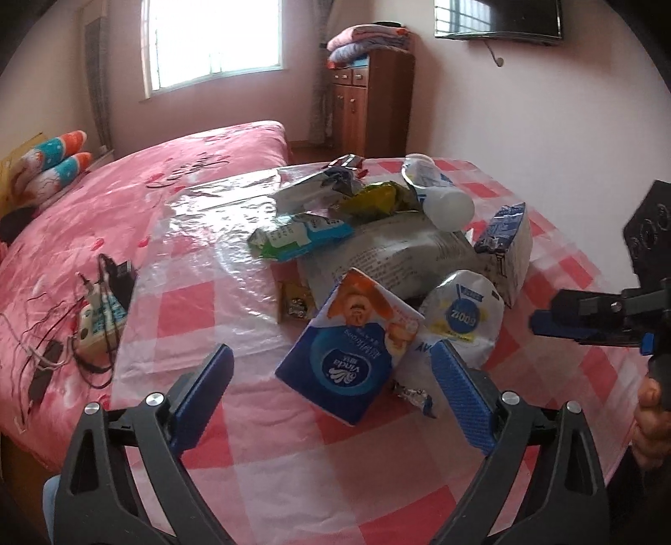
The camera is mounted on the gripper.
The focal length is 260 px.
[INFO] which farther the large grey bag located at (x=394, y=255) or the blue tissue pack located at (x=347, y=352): large grey bag
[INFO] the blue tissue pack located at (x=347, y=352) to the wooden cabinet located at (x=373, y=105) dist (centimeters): 161.3
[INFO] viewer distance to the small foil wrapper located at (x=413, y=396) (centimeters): 13.1
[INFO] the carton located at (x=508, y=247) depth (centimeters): 16.6
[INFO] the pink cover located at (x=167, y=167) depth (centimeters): 79.5
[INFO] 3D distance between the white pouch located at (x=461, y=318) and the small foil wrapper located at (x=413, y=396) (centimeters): 5.8
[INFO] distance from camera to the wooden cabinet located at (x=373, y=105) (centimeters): 131.2
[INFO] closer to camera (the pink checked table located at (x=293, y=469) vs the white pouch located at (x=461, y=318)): pink checked table
